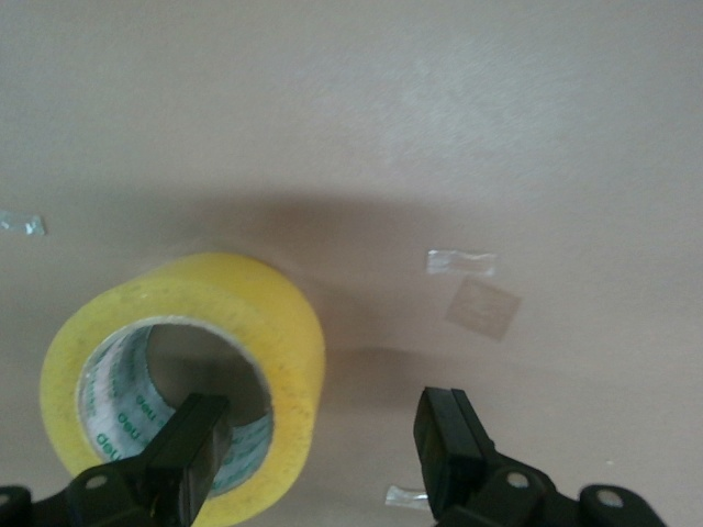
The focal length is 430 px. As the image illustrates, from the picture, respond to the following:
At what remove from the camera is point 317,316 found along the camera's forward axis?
20.3 cm

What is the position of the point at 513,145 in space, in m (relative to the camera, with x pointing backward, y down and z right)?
(-0.182, -0.052, 0.069)

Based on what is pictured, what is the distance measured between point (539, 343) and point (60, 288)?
0.233 meters

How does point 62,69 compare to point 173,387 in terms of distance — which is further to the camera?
point 173,387

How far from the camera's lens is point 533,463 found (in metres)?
0.216

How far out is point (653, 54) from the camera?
6.77 inches

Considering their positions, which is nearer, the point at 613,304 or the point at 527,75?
the point at 527,75

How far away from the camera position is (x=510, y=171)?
0.185 m

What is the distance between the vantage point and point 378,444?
0.217 metres

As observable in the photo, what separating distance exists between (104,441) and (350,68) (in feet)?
0.610

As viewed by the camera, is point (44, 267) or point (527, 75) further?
point (44, 267)

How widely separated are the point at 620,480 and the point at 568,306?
10.0 cm

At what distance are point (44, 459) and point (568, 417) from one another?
276 millimetres

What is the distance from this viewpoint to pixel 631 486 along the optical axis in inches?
8.55

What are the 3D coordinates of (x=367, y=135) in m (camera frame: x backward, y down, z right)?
(-0.184, -0.056, 0.006)

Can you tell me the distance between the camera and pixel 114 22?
0.178 meters

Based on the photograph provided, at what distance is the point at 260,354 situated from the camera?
0.154 metres

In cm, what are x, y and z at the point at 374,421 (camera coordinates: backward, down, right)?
(-21.4, 7.9, 1.0)

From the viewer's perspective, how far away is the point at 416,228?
0.630 ft

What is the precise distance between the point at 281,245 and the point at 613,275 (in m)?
0.153

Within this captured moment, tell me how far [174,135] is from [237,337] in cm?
9.8
